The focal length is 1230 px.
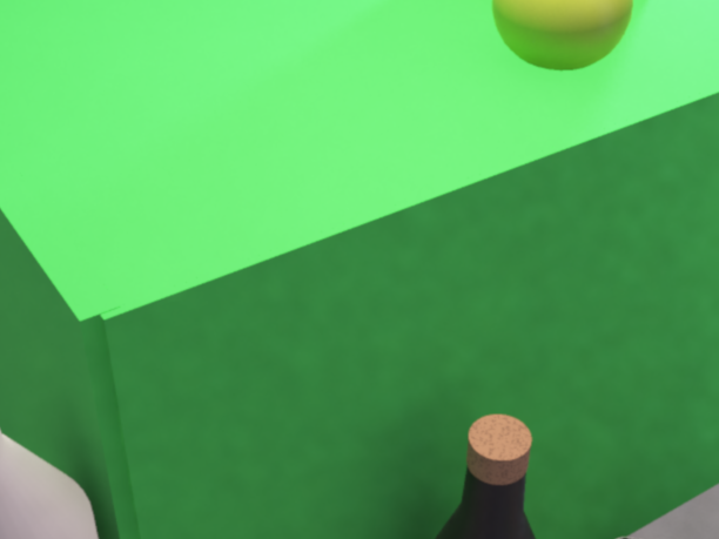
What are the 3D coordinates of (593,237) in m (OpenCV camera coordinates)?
(0.118, -0.016, 0.613)

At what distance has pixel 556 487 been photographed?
28.86 inches

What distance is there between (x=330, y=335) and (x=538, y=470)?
0.221m

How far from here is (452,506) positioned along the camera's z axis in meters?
0.679

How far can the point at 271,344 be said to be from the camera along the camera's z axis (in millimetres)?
526

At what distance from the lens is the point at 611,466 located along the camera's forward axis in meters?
0.757

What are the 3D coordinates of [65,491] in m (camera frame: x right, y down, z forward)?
(-0.125, 0.095, 0.531)

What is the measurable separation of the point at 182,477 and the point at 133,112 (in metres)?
0.172

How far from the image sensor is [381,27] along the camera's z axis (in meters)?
0.651

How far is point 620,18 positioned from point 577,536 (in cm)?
35.3

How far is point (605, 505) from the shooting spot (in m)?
0.782

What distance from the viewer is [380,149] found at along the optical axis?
0.560 m

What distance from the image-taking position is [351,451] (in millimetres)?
599

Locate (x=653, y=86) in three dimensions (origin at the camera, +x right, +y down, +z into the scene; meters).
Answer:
(0.147, -0.091, 0.607)

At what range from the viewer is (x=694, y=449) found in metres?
0.810
